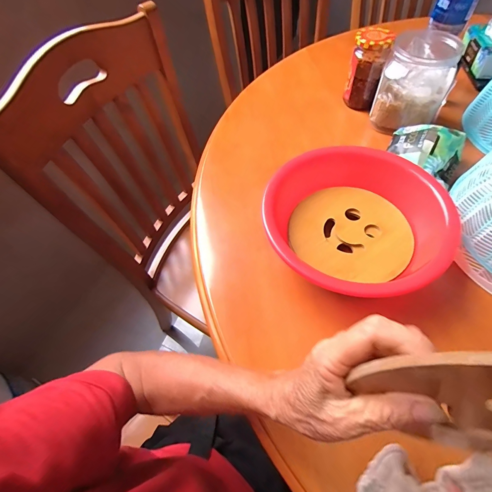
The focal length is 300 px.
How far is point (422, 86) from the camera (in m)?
0.472
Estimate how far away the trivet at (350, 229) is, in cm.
41.4
